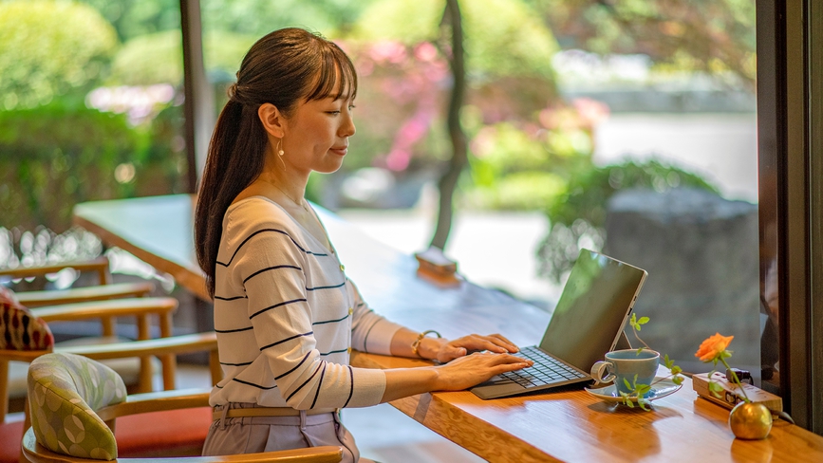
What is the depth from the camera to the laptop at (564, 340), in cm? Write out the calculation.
Edges: (607, 256), (495, 398)
Physical size across the line of sight: about 27.5 cm
Size in pixels = sqrt((607 - 495)^2 + (398 - 256)^2) = 181 px
Focal length: about 1760 px
Depth = focal length * physical size / size in pixels = 1760 * 27.5 / 181 = 267.4 cm
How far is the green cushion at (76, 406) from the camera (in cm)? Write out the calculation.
Edges: (76, 355), (76, 457)
Physical size across the line of sight: about 14.6 cm
Size in pixels = 457 - 355 = 102 px
Depth = focal length * physical size / size in pixels = 1760 * 14.6 / 102 = 251.9 cm
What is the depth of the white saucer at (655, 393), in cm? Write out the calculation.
Edges: (597, 398), (679, 384)
Physical size across the line of sight: about 12.1 cm
Size in pixels = sqrt((679 - 597)^2 + (398 - 384)^2) = 83 px
Depth = focal length * physical size / size in pixels = 1760 * 12.1 / 83 = 256.6 cm
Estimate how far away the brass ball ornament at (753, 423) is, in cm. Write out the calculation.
Edges: (728, 420), (772, 420)
Physical size across the line of sight: about 5.9 cm
Size in pixels = 772 - 728 = 44 px
Depth = focal length * physical size / size in pixels = 1760 * 5.9 / 44 = 236.0 cm
